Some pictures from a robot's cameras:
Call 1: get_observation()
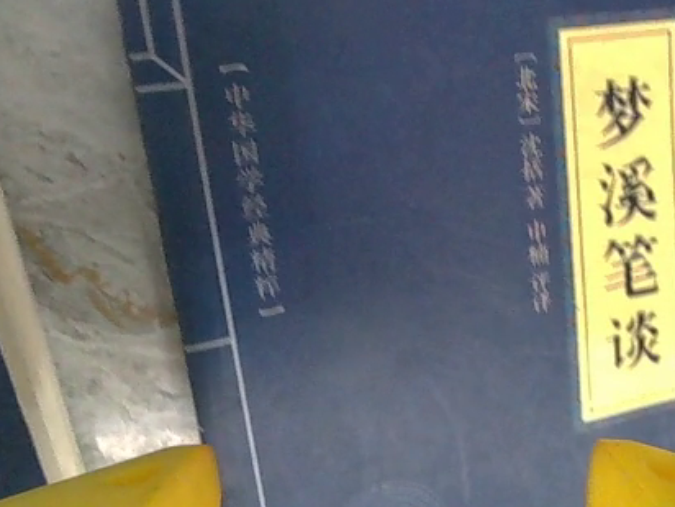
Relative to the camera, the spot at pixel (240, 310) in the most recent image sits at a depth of thirteen centimetres.
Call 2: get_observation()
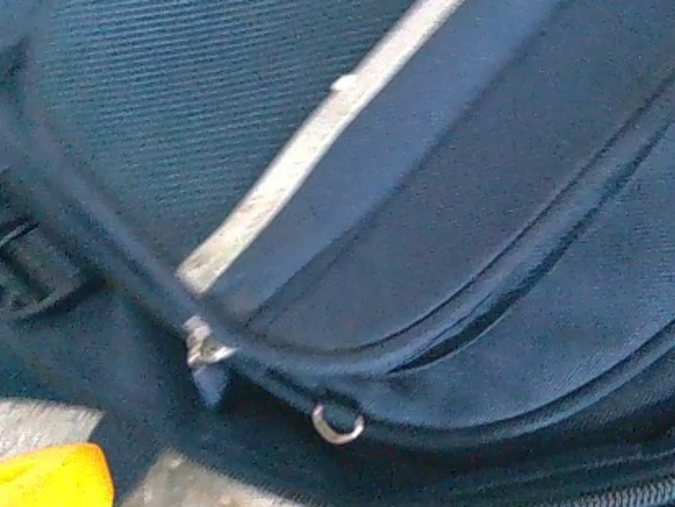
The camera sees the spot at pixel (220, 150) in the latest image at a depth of sixteen centimetres.
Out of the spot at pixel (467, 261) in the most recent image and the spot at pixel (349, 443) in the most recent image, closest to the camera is the spot at pixel (467, 261) in the most recent image.
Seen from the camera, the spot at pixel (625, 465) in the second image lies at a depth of fourteen centimetres.
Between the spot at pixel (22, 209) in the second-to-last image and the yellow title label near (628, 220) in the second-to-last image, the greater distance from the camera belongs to the yellow title label near (628, 220) in the second-to-last image.
